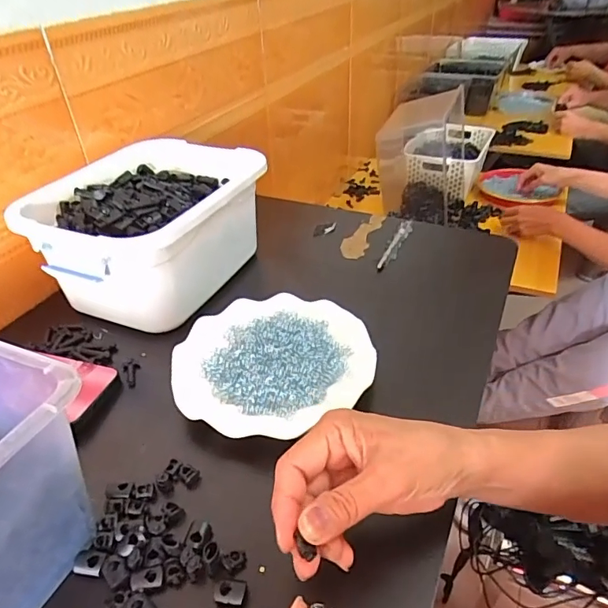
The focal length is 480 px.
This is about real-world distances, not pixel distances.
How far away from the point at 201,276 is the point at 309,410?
20.7 cm

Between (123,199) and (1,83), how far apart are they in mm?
146

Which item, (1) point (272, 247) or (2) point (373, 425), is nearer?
(2) point (373, 425)

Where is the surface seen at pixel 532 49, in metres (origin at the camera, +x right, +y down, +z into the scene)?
(1.069, -1.177, 2.338)

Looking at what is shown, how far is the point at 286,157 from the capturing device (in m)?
1.334

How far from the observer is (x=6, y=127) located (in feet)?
1.643

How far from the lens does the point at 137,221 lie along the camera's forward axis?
0.507 meters

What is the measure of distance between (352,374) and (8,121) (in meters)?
0.422

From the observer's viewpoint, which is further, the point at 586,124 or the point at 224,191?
the point at 586,124

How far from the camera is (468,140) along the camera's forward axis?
137.5 centimetres

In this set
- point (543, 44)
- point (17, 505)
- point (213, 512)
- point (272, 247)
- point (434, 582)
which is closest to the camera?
point (17, 505)

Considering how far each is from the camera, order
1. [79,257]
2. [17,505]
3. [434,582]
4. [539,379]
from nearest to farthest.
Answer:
[17,505], [434,582], [79,257], [539,379]

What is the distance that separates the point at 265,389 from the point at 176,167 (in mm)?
362

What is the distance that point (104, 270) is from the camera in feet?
1.532

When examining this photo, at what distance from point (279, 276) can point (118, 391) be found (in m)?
0.263

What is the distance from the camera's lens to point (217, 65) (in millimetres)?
788

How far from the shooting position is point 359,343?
0.457 meters

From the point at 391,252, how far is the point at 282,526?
433 mm

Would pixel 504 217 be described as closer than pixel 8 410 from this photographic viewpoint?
No

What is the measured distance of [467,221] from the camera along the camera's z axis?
1.147 metres

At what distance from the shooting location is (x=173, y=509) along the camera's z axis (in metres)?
0.344

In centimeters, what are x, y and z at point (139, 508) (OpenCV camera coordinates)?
(-12.1, 15.1, 34.4)

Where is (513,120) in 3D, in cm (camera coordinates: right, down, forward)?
(69.1, -59.4, 162.9)
